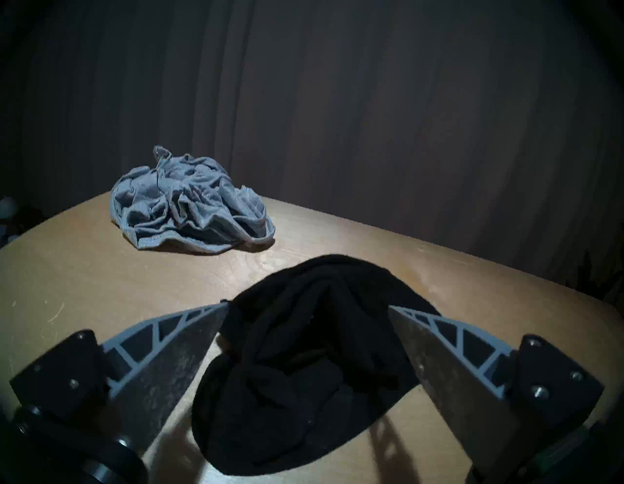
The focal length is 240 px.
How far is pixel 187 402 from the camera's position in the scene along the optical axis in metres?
0.123

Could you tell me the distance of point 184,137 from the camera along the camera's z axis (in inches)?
36.95

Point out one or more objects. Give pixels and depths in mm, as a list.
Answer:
- table (84,270): 181 mm
- black garment (313,364): 140 mm

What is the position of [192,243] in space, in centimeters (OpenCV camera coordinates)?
(-11.6, 0.2, 23.2)

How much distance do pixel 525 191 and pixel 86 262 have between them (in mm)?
1183

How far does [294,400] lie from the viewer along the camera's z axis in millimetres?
110

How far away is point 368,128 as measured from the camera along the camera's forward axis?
83.8 centimetres

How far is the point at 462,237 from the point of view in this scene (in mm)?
901

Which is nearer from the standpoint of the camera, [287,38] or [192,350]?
[192,350]

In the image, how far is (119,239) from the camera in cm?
22.9

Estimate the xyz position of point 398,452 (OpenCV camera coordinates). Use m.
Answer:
(0.054, 0.128, 0.121)

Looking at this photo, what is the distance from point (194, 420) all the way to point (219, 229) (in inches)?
7.06

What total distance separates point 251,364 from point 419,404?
12.6cm

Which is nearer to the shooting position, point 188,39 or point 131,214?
point 131,214

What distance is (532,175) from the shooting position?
0.730 metres

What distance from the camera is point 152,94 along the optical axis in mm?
869

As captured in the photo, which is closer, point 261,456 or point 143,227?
point 261,456

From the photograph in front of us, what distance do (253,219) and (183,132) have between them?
918mm
